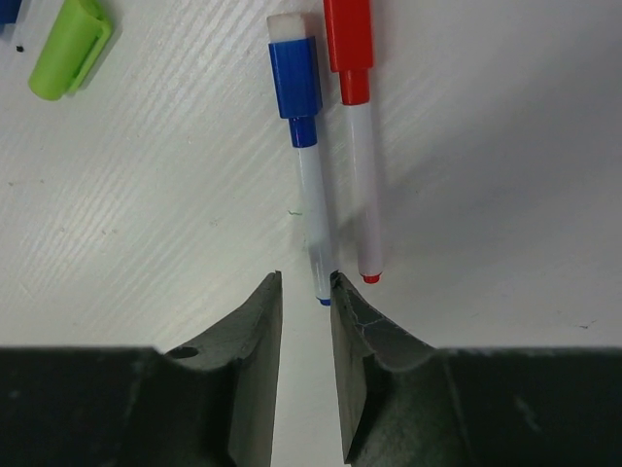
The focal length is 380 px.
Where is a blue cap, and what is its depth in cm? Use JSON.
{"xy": [293, 57], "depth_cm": 11.4}
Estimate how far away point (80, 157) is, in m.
0.160
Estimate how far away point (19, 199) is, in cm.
17.8
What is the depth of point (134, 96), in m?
0.141
